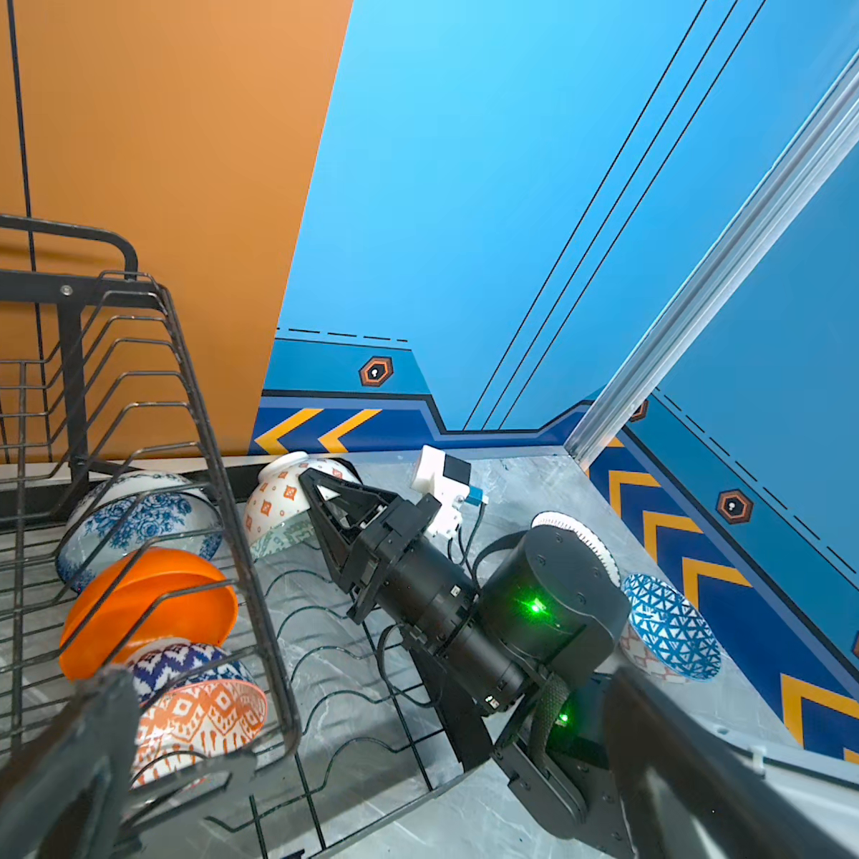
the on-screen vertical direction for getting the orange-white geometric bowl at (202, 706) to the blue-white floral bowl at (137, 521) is up
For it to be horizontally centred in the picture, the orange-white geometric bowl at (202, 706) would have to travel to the right.
